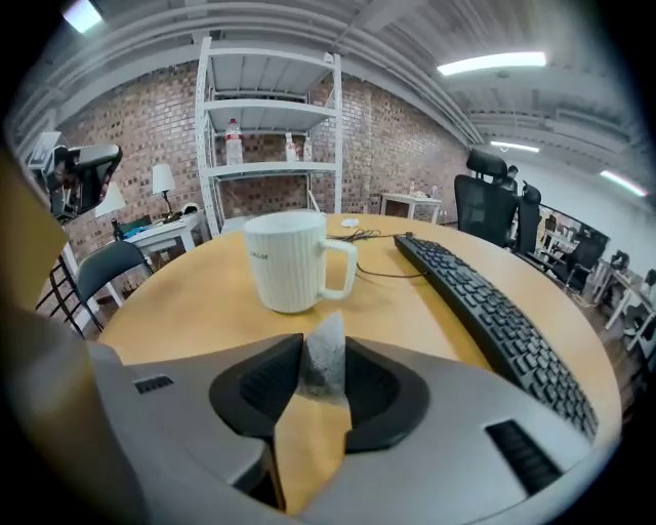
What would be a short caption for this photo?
Gripper at a round office table
The point at 336,162 is how far from the camera, in mm? Reply in plain English.
The camera is 1037 millimeters from the point at 336,162.
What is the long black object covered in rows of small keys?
It is a computer keyboard.
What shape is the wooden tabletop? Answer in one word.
Round
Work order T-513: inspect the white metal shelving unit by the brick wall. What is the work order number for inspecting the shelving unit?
T-513
